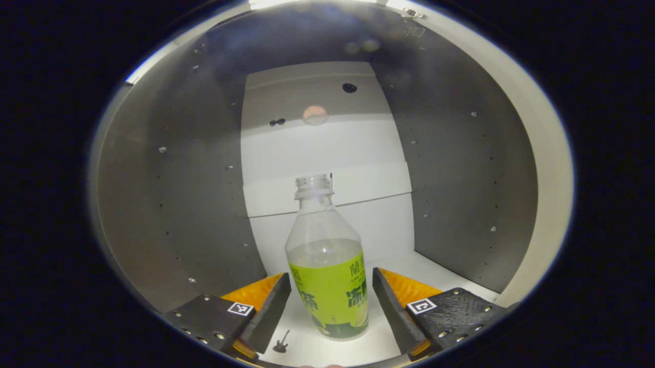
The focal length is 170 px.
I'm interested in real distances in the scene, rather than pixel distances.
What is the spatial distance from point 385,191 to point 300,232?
0.275 m

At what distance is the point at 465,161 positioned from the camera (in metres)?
0.170

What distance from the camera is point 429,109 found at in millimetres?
218

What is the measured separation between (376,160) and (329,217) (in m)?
0.271

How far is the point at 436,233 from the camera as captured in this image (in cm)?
26.2

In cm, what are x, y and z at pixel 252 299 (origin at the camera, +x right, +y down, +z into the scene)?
(-5.3, 9.1, 8.1)

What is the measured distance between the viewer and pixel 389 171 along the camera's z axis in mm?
349

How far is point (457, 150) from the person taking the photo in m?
0.184

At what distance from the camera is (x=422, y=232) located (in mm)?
312

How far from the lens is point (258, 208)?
0.340m

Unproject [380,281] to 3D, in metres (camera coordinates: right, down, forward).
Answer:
(0.046, 0.092, 0.113)

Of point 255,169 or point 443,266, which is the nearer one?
point 443,266

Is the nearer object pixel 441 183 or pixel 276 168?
pixel 441 183

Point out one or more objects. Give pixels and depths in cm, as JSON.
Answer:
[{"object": "bottle", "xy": [328, 271], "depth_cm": 10.0}, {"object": "white cabinet floor", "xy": [394, 266], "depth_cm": 30.2}]

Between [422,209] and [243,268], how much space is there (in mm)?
390

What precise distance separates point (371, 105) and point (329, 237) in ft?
1.272

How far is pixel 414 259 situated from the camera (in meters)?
0.303

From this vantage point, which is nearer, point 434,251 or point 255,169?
point 434,251
